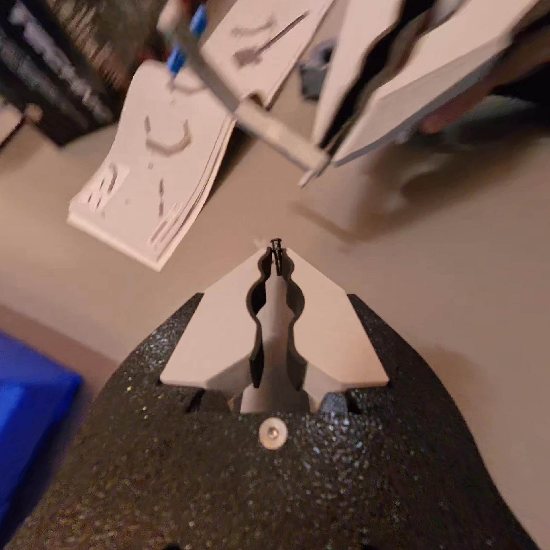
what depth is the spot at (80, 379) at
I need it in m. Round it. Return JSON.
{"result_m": 0.17}
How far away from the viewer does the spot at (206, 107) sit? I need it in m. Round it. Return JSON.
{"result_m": 0.20}
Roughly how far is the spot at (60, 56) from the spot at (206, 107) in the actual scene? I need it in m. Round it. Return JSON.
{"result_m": 0.14}
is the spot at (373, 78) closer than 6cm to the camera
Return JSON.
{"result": false}
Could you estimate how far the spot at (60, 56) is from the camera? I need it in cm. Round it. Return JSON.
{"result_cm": 20}
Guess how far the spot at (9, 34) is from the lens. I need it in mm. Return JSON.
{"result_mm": 184}
